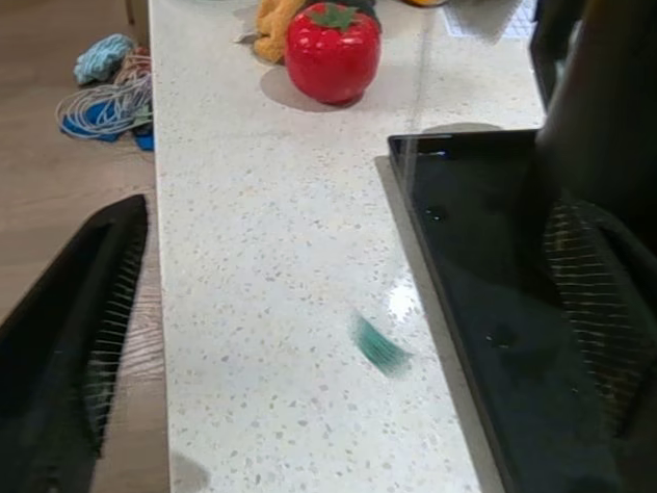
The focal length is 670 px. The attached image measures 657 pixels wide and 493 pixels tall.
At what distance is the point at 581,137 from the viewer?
35.2cm

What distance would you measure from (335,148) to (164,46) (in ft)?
0.740

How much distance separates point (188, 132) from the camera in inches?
20.71

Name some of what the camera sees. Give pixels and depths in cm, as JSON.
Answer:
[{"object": "teal tag", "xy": [378, 347], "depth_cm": 36.8}]

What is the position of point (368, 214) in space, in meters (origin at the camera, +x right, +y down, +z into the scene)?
(0.026, -0.021, 0.454)

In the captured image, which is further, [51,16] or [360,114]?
[51,16]

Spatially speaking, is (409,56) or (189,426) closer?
(189,426)

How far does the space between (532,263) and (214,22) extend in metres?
0.421

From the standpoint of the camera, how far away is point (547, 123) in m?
0.392

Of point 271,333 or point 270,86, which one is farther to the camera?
point 270,86

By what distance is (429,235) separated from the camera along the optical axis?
0.434 meters

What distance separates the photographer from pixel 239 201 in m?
0.467

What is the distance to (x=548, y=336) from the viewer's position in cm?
36.9

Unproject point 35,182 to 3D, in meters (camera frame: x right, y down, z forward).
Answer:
(-0.815, -0.178, 1.816)

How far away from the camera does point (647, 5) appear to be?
29.1cm

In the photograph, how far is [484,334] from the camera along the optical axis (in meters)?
0.370

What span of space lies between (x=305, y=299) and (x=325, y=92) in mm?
218
